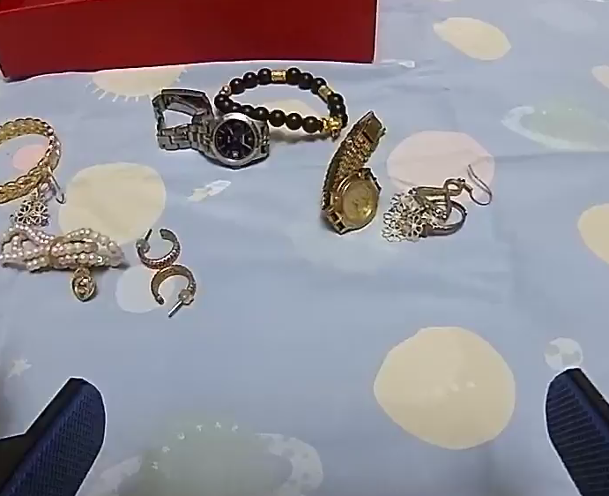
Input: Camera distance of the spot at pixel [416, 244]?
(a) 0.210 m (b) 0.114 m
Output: a
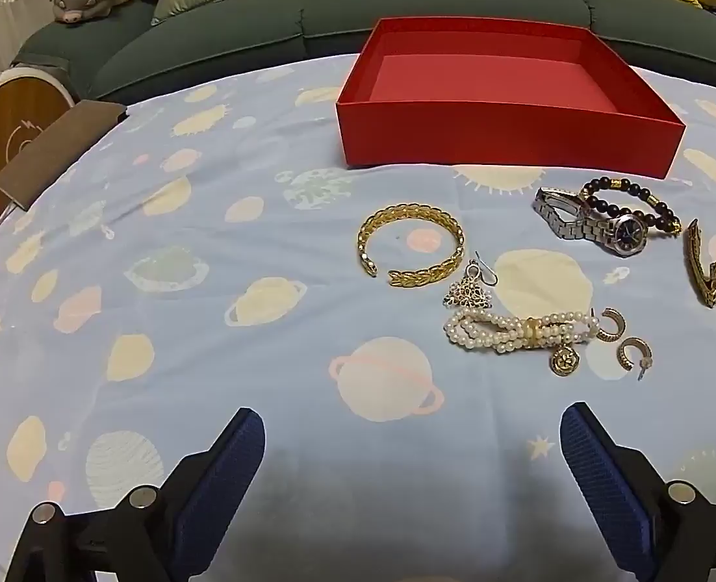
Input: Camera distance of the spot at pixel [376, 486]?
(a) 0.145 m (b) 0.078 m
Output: a
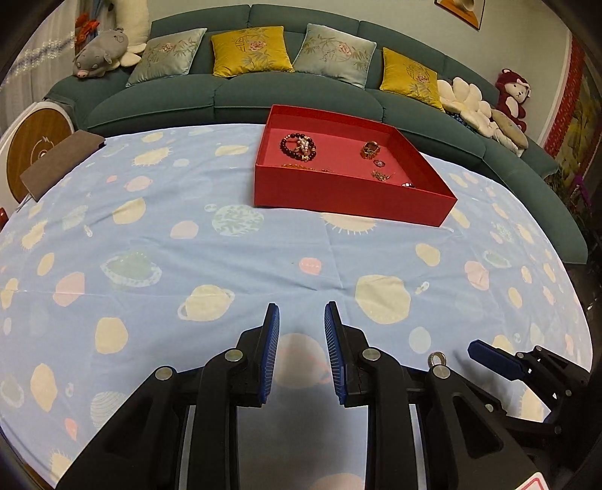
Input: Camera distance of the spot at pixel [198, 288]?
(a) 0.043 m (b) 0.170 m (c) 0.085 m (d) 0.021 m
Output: b
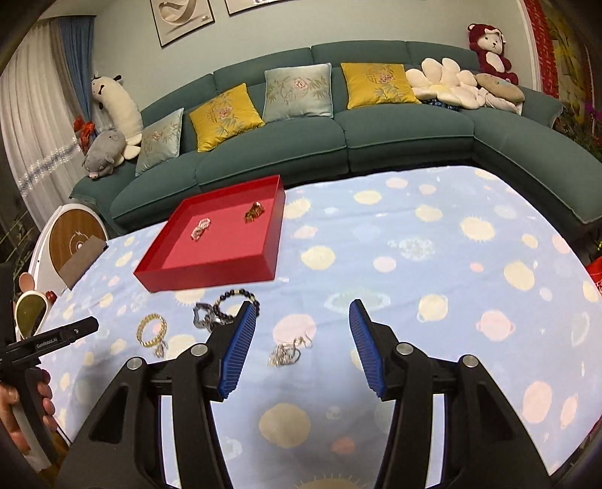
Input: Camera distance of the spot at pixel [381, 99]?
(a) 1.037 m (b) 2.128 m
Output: a
